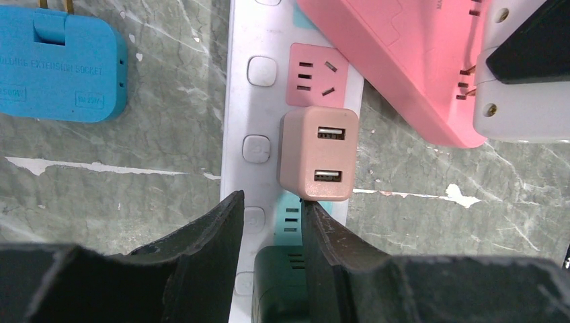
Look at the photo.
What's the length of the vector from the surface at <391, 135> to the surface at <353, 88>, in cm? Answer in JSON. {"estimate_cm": 6.1}
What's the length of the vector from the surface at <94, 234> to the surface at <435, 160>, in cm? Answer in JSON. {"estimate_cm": 24.5}
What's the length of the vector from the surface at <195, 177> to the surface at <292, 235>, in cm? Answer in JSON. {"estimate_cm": 7.3}
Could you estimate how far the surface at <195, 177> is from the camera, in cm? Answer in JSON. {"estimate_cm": 19.1}
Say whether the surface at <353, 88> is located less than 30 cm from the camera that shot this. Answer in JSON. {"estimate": true}
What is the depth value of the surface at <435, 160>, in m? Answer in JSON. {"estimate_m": 0.218}
